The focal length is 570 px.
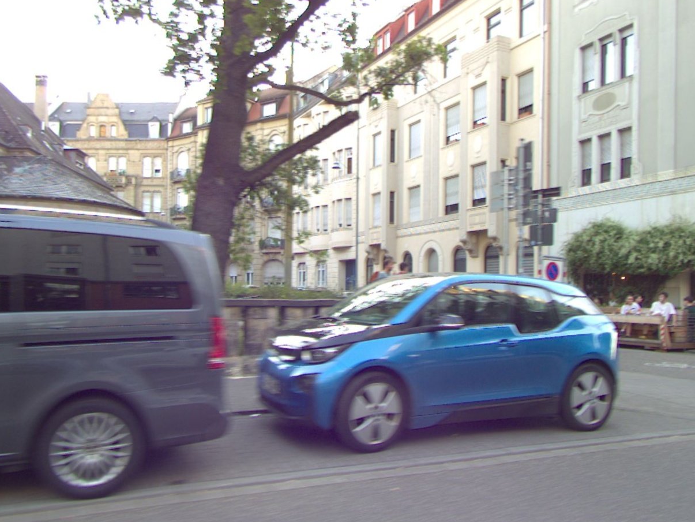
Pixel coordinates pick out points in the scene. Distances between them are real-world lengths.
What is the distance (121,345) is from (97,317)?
251 mm

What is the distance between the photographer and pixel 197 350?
3982 millimetres

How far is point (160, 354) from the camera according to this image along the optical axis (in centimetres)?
377

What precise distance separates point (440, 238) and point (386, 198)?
9.83m

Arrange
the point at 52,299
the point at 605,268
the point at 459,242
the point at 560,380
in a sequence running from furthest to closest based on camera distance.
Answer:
the point at 459,242 → the point at 605,268 → the point at 560,380 → the point at 52,299

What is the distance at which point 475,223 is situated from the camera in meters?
27.9

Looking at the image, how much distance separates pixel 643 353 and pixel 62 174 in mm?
25127

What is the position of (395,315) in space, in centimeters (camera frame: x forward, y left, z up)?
(525, -43, -48)

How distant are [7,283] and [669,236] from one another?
2042 centimetres

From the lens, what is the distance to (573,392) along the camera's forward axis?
606 centimetres

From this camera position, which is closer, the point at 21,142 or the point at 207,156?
the point at 207,156

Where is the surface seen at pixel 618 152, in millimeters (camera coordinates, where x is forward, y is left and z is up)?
(22911, -10112, 3898)

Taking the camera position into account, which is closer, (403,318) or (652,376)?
(403,318)

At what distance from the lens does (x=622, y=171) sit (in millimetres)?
22599

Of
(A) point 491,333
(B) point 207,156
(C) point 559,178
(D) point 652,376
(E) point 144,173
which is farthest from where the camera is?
(E) point 144,173

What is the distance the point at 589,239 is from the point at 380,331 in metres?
18.7

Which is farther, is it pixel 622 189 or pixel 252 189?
pixel 622 189

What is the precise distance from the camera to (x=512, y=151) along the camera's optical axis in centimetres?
871

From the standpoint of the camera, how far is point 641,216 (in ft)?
70.4

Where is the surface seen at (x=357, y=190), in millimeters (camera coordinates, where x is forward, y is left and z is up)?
(39502, -614, 4594)

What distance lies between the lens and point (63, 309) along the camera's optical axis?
11.7 ft

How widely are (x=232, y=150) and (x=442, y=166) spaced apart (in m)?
20.1

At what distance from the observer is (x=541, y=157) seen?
2548 centimetres
